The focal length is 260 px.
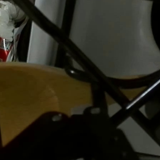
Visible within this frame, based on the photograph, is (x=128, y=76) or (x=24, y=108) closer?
(x=24, y=108)

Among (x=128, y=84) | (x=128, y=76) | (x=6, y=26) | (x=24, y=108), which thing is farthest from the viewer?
(x=6, y=26)

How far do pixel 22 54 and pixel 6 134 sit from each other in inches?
12.29

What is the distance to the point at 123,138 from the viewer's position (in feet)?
0.327

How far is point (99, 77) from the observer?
157 mm

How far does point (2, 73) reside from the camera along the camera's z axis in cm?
17.7

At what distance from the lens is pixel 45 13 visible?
0.598 feet

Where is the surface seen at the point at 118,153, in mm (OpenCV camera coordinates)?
(13, 25, 90)

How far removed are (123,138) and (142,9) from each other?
0.432 feet

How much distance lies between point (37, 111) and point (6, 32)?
0.297 meters

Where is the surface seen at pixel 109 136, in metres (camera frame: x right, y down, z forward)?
(0.011, 0.021, 0.100)

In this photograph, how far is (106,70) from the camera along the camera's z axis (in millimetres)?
217

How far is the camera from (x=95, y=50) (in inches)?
8.26

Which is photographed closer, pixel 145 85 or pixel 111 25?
pixel 145 85

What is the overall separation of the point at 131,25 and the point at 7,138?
12.7 cm

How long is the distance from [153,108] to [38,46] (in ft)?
0.298

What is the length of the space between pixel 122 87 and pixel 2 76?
0.081m

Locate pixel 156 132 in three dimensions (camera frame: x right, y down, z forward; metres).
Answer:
(0.043, 0.029, 0.148)

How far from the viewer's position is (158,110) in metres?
0.145

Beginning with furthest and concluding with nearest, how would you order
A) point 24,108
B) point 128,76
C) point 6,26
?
point 6,26 → point 128,76 → point 24,108

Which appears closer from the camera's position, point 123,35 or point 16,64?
point 16,64

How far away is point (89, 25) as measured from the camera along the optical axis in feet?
0.660

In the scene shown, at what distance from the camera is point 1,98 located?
0.186 meters
